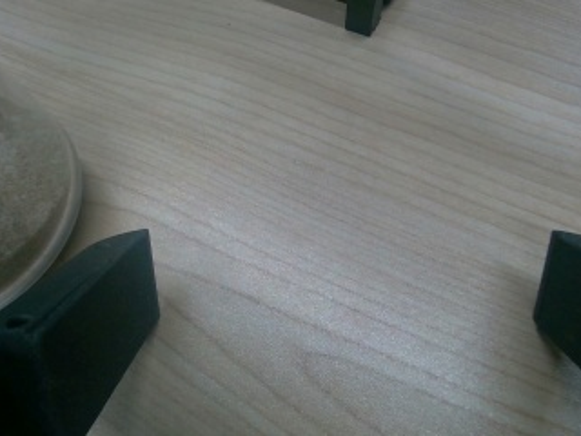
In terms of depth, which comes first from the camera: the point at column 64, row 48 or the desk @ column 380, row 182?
The desk @ column 380, row 182
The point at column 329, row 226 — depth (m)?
Around 0.147 metres
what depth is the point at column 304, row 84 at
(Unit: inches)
Around 7.1 inches
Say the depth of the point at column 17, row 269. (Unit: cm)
Around 12.9 centimetres
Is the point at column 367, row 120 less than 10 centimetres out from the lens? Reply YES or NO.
NO
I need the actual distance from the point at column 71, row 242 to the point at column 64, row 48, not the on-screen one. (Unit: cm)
Around 11.3 centimetres
